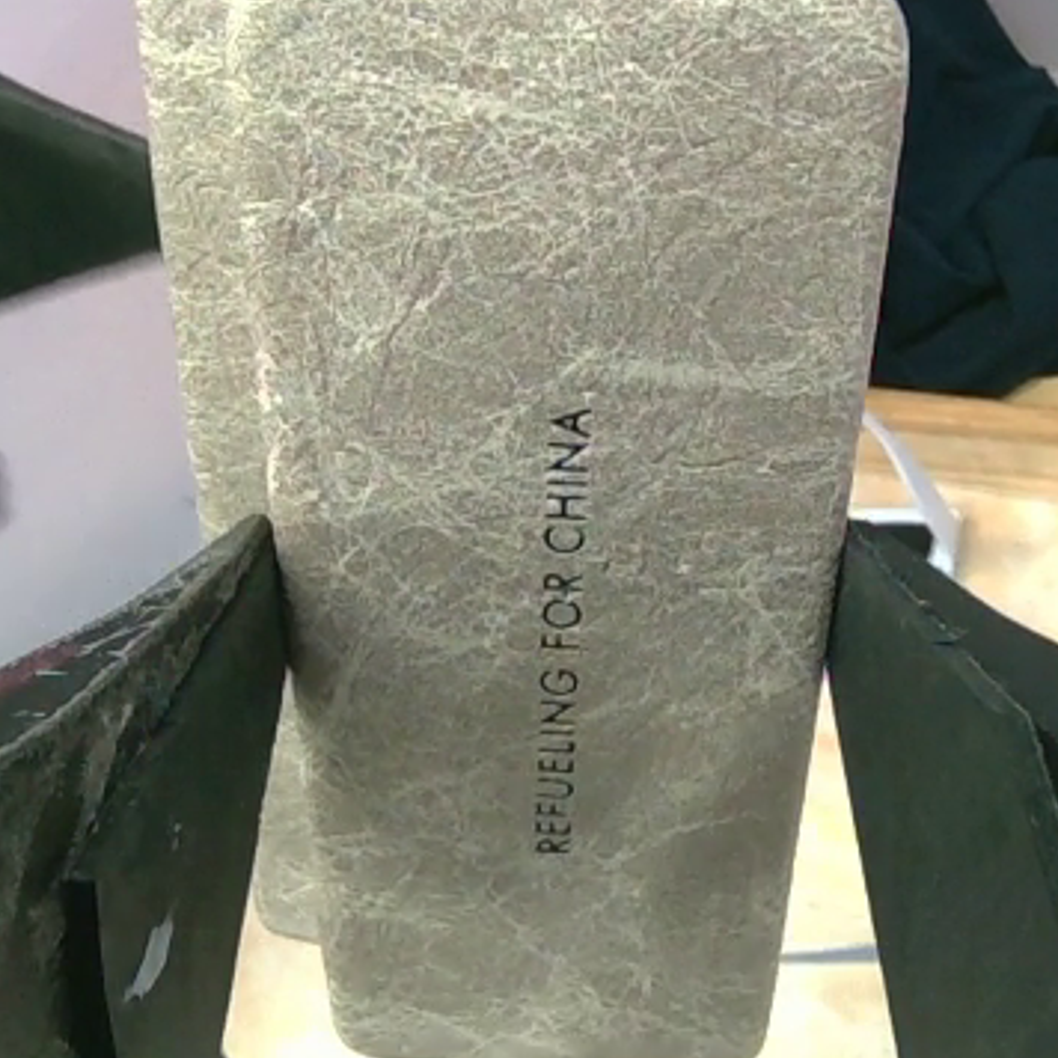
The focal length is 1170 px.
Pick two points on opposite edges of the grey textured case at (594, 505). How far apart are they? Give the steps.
Real span ~ 6.2 cm
Endpoints: (268, 493), (841, 515)
Apparent span = sqrt((841 - 268)**2 + (515 - 493)**2) = 573 px
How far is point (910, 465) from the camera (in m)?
0.567
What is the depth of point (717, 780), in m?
0.137
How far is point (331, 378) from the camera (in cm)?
12.1
